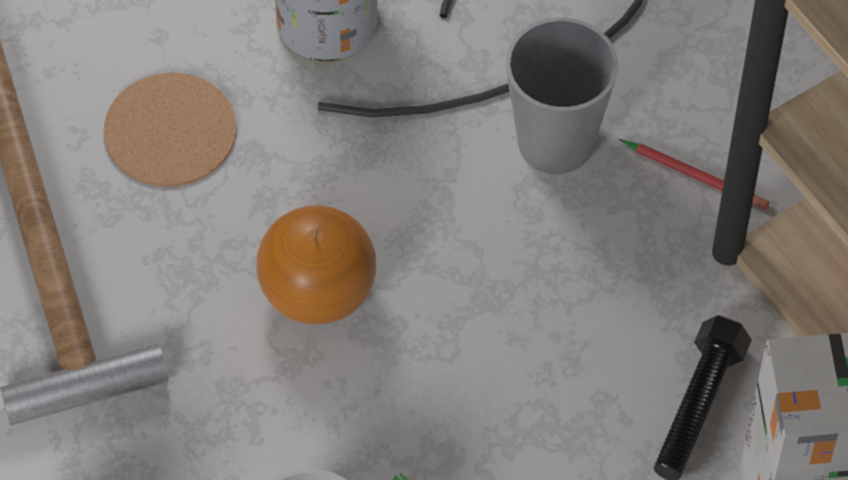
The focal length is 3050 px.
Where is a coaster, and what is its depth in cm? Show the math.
Pixel: (170, 129)
Endpoints: (104, 130), (235, 130)
Apparent size = 235 − 104 = 131 px
Actual size ≈ 9.3 cm
Depth = focal length × actual size / apparent size = 3050 × 9.3 / 131 = 216.5 cm
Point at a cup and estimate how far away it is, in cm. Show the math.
Pixel: (561, 80)
Endpoints: (510, 95), (610, 95)
Apparent size = 610 − 510 = 100 px
Actual size ≈ 6.8 cm
Depth = focal length × actual size / apparent size = 3050 × 6.8 / 100 = 207.4 cm
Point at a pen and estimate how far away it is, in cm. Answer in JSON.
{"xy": [687, 169], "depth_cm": 215.4}
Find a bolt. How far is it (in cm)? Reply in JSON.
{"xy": [717, 355], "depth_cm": 206.0}
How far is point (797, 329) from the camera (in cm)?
208.7
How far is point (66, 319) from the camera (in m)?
2.07
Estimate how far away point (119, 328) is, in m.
2.09
